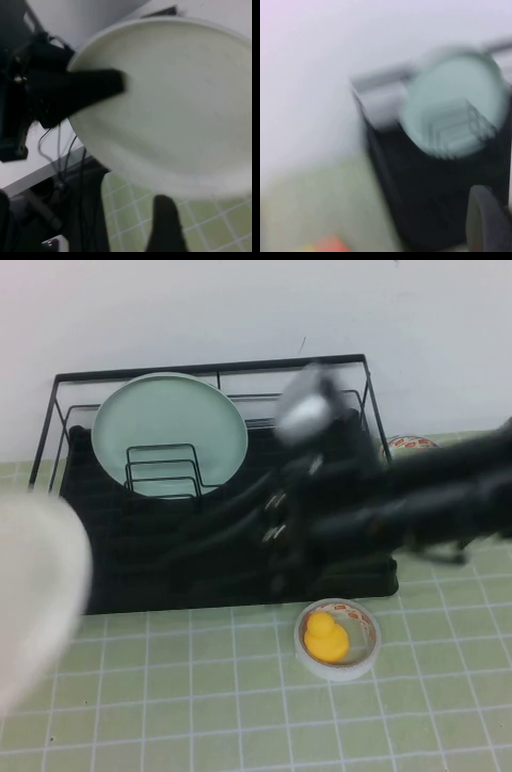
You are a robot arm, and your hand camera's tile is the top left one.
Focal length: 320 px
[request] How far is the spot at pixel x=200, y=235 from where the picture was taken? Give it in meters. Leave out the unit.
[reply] 0.452
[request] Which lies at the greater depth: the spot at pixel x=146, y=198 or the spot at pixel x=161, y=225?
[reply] spot at pixel x=146, y=198
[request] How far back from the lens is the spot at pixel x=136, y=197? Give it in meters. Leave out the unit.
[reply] 0.547
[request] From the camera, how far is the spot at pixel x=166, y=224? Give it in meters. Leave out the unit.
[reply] 0.094
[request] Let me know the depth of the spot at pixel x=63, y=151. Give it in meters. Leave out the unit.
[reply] 0.604
